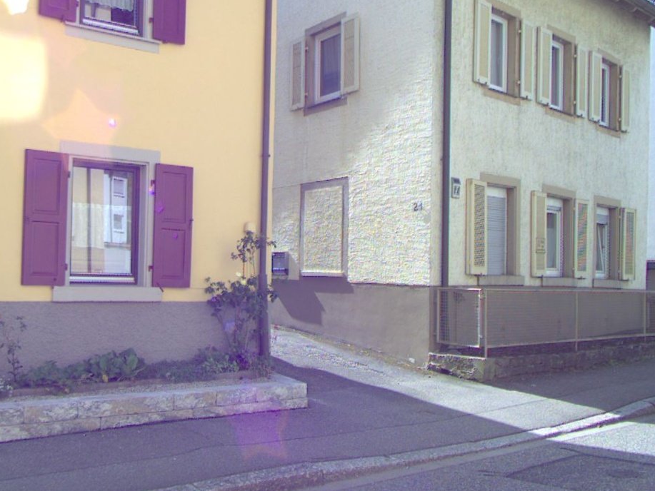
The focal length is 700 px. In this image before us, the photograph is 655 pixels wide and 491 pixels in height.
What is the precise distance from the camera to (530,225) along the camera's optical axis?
520 inches

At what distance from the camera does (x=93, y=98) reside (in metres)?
7.51

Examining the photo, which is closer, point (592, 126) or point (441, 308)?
point (441, 308)

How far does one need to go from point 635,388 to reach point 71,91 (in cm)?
801

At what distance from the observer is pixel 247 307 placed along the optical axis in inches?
319

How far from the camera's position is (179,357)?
7.92m

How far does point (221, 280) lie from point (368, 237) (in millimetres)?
3832

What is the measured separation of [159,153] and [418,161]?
4.50 meters

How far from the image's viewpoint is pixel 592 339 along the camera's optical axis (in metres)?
12.9

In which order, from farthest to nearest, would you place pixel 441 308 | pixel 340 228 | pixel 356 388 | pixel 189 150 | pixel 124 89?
pixel 340 228
pixel 441 308
pixel 356 388
pixel 189 150
pixel 124 89

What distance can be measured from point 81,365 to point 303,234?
653cm

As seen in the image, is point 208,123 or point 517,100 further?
point 517,100

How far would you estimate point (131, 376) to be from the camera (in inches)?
277

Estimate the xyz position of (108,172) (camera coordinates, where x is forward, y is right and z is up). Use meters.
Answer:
(8.27, -2.66, 0.87)

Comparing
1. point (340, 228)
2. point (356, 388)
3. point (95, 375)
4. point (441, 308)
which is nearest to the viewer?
point (95, 375)

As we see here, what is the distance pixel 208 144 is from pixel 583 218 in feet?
29.5

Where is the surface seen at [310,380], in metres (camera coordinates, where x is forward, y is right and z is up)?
(9.12, -0.24, -1.67)

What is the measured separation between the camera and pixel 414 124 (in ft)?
36.7

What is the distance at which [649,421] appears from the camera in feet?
28.1

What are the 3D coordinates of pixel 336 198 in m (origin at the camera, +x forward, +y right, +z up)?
(12.48, 0.11, 0.79)

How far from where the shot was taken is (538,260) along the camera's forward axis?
13.5 m

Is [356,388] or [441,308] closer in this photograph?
[356,388]

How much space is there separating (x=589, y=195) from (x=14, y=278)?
38.6 ft
